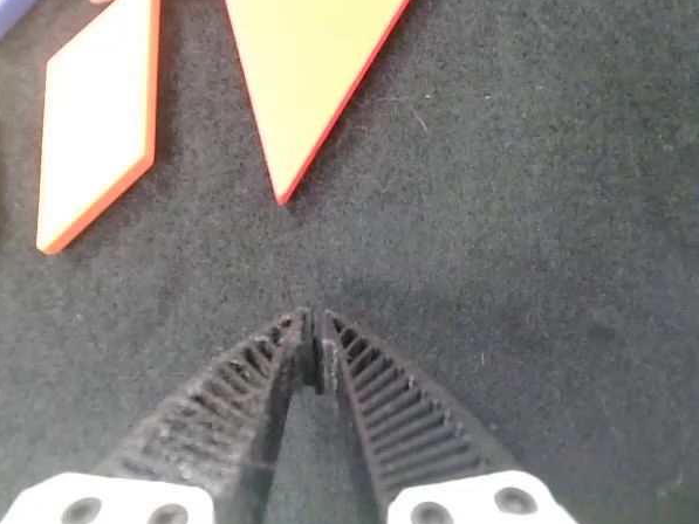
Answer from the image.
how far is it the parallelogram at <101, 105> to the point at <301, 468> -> My estimate is 10.1 centimeters.
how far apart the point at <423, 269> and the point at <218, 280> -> It's about 5.1 centimeters.
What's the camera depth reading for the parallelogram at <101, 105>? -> About 12.9 centimeters from the camera.
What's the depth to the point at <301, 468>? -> About 13.2 centimeters.
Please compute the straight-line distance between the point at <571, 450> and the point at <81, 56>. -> roughly 15.4 centimeters
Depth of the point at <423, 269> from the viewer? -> Looks like 13.4 centimeters.
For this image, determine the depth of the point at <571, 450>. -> Estimated at 13.1 centimeters.
